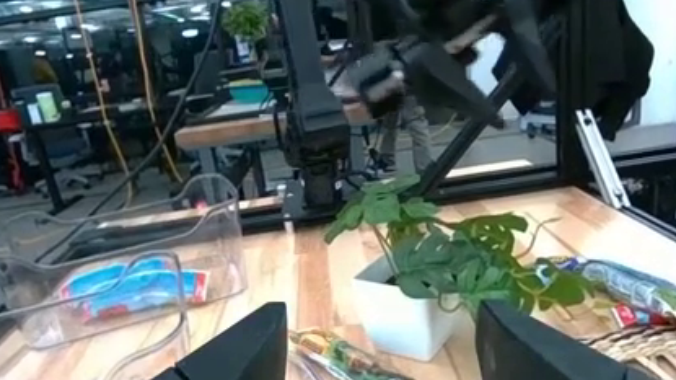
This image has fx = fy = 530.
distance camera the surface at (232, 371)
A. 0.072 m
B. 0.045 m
A
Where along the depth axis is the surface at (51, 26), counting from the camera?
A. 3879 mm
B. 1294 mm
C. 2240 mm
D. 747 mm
A
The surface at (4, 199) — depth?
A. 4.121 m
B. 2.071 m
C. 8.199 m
A
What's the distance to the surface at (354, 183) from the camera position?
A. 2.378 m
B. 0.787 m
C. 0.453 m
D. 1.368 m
B
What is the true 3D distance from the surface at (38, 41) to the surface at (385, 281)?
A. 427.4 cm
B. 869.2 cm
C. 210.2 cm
A
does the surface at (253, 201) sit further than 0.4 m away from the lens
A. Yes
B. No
A
